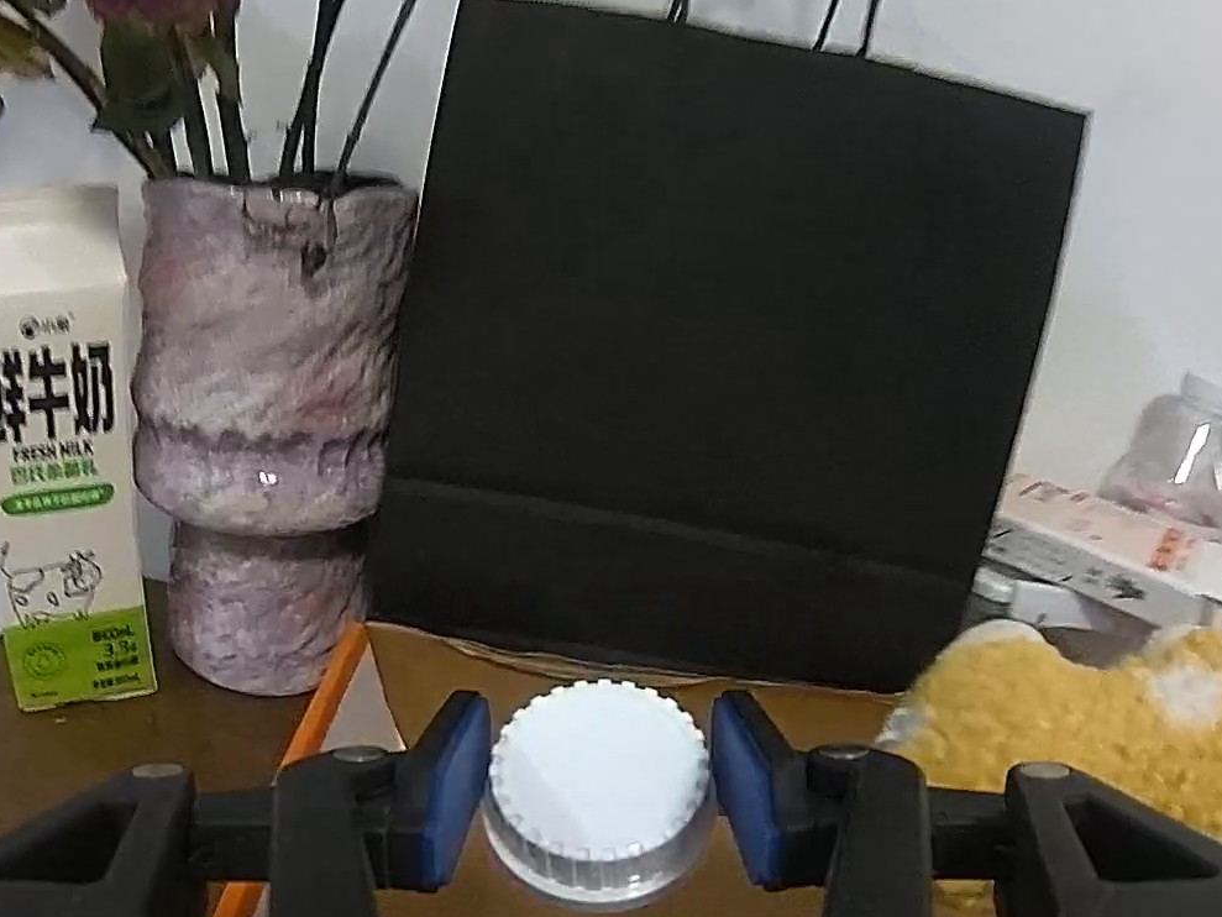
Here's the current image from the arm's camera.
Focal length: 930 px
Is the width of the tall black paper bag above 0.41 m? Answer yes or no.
no
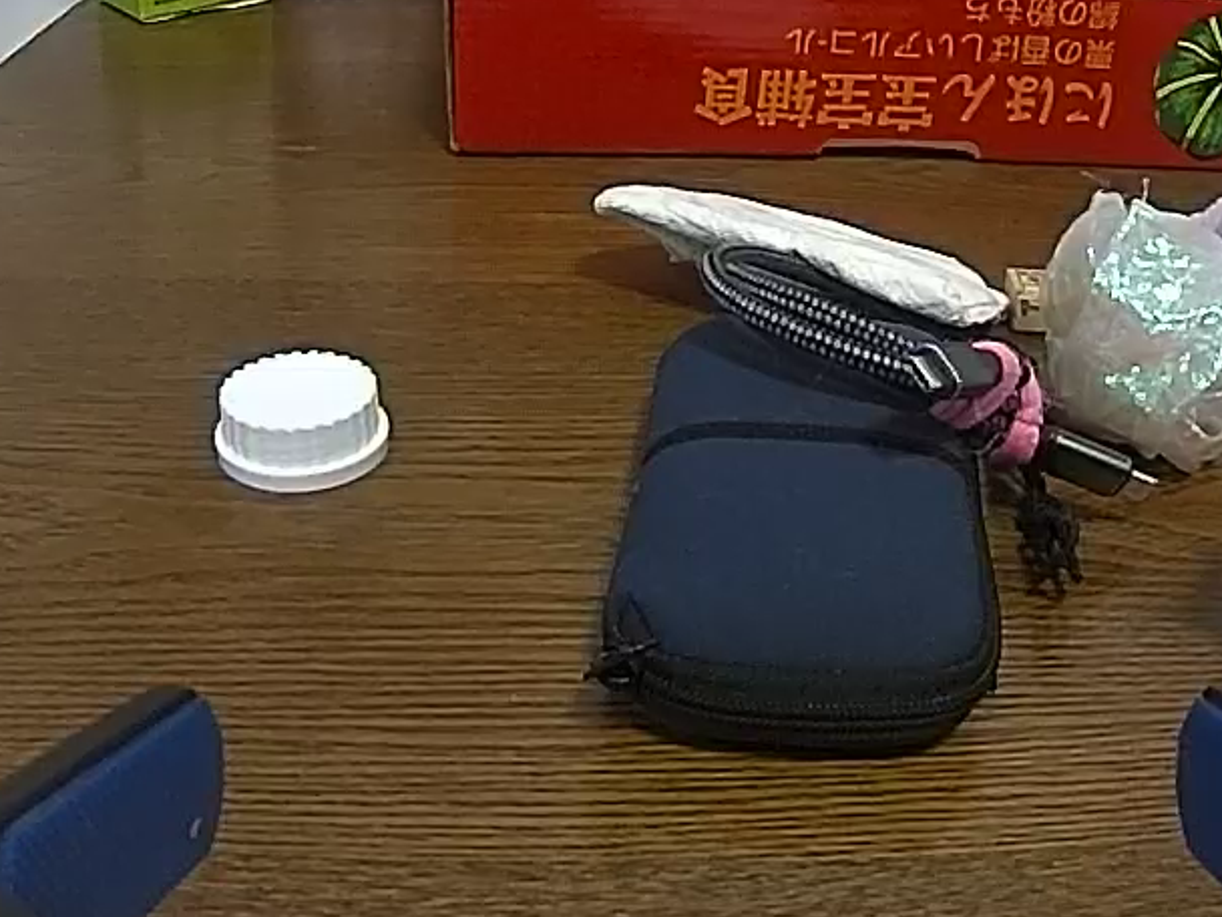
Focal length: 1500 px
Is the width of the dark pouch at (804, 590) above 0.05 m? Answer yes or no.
yes
